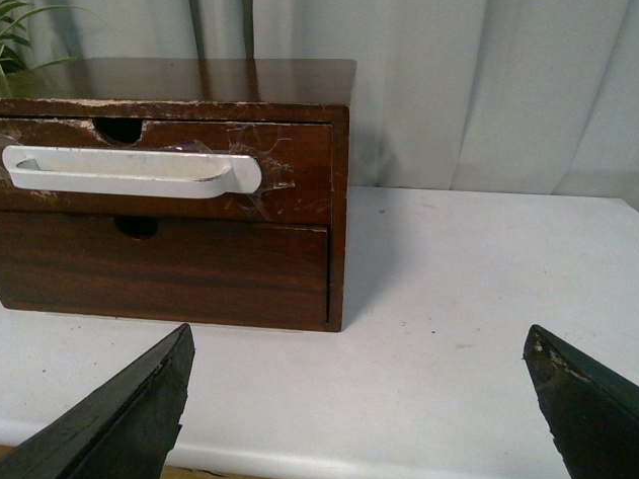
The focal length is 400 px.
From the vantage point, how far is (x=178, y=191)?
27.9 cm

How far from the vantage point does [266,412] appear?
30.7cm

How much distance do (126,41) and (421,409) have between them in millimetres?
604

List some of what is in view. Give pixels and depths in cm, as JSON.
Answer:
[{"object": "pale curtain", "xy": [481, 87], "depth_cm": 54.9}, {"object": "handle", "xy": [132, 171], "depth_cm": 29.9}]

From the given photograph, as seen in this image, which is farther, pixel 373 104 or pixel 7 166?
pixel 373 104

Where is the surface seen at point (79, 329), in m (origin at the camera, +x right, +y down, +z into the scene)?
(-0.231, 0.087, 0.383)

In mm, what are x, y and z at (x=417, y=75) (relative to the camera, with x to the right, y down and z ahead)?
(134, -223, 549)

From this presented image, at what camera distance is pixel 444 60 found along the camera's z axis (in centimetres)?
53.1

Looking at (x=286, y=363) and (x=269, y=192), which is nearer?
(x=269, y=192)

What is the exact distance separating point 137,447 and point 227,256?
26.8cm

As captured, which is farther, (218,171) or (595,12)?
(595,12)

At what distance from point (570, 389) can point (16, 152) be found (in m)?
0.367

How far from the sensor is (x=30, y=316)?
400 mm

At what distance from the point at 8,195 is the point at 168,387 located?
342 mm

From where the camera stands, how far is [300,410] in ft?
1.014

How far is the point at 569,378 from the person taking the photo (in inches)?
3.23

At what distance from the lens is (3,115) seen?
0.303 metres

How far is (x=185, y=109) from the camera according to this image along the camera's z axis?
0.936ft
